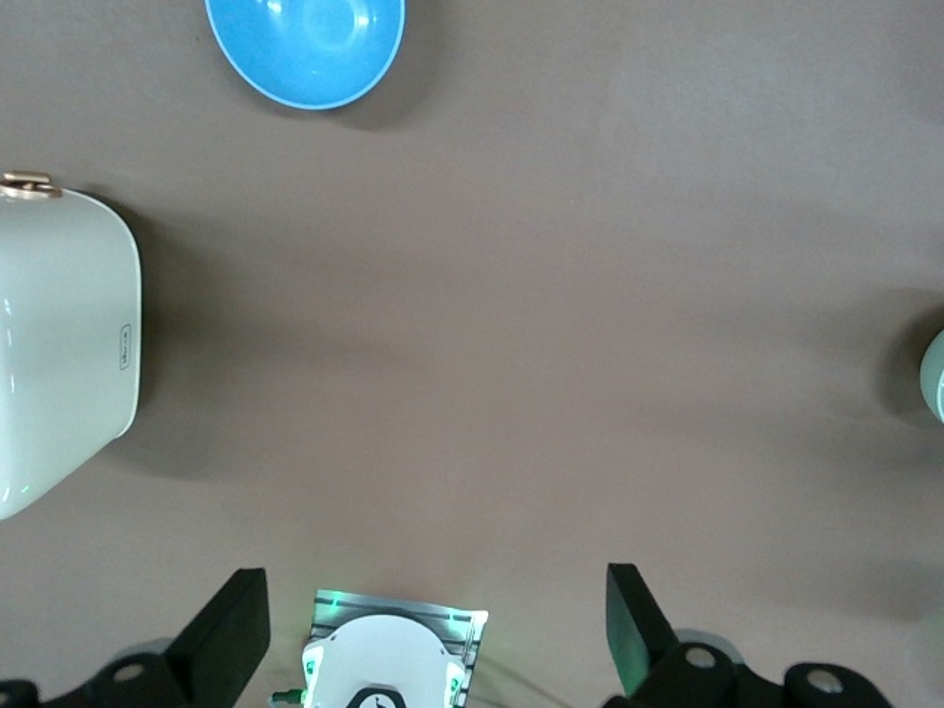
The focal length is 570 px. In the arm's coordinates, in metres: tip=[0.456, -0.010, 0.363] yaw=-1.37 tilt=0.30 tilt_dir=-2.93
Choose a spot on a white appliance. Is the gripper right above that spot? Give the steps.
White appliance: at (59, 356)
Going straight down, the gripper lands at: (461, 273)
Offset right in the picture ≈ -0.281 m
Offset up in the picture ≈ -0.020 m
Picture right, in the arm's axes = (cos(yaw), sin(yaw)) = (cos(-1.37), sin(-1.37)) = (0.199, -0.980)
Picture up, in the arm's axes = (-sin(yaw), cos(yaw)) = (0.980, 0.199)
Move = offset right × picture right + offset up × picture up = -0.281 × (0.199, -0.980) + (-0.020) × (0.980, 0.199) = (-0.076, 0.271) m
Goal = tip + move = (0.456, -0.010) + (-0.076, 0.271) = (0.380, 0.261) m
Length of the move = √((-0.076)² + 0.271²) = 0.281 m
Lined up (within 0.02 m)? 0.281 ≥ 0.02, so no
